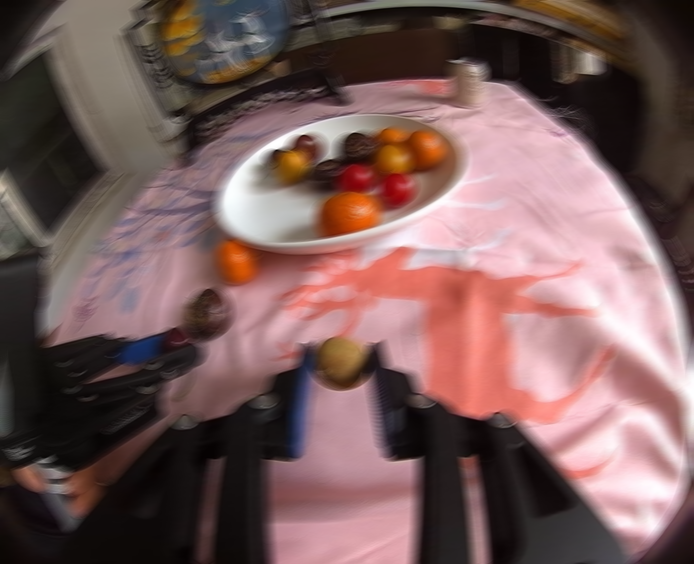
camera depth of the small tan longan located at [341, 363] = 10.8 cm
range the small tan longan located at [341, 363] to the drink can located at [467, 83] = 48.9 cm
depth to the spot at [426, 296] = 17.3 cm
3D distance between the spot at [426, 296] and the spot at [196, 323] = 16.8 cm
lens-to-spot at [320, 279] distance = 20.1 cm
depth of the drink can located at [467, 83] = 32.7 cm
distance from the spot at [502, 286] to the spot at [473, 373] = 6.3 cm
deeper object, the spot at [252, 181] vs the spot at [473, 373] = the spot at [252, 181]
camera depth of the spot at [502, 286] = 15.6 cm
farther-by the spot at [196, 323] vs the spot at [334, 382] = 7.1 cm
